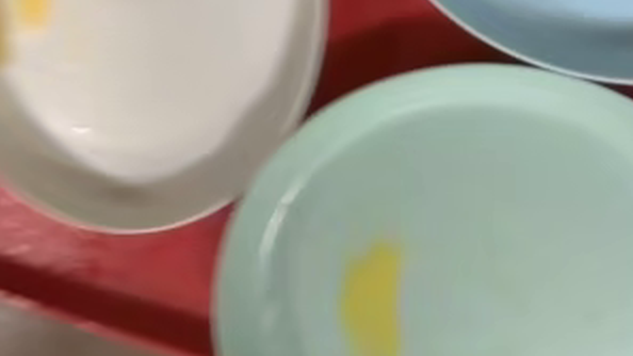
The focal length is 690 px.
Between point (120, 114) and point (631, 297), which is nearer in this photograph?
point (631, 297)

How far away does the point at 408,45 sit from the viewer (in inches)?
10.02

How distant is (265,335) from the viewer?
0.285 m

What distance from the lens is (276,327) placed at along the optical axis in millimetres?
286

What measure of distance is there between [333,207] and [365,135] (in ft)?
0.111

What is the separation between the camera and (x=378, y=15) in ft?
0.837

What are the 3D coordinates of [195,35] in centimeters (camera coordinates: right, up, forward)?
(-5.0, 5.8, 27.9)

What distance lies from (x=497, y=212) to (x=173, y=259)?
0.141 metres

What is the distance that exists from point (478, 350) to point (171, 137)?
15.1cm

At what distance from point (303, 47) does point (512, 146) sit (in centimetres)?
8.2

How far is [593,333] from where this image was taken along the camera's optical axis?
258mm

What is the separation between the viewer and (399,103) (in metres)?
0.248

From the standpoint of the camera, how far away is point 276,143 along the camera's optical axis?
26.2 cm

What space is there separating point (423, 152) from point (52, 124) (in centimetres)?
17.0

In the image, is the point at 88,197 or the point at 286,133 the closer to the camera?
the point at 286,133

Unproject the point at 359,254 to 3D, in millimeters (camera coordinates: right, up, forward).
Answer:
(16, -30, 276)

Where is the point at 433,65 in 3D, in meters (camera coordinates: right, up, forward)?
(0.041, 0.040, 0.253)

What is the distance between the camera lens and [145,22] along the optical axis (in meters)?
0.284

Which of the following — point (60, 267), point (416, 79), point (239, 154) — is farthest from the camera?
point (60, 267)

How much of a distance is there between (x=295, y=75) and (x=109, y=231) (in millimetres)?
105

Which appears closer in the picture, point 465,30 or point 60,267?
point 465,30

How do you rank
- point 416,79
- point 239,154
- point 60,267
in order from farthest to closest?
point 60,267 > point 239,154 > point 416,79

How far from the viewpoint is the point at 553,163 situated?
0.249 metres
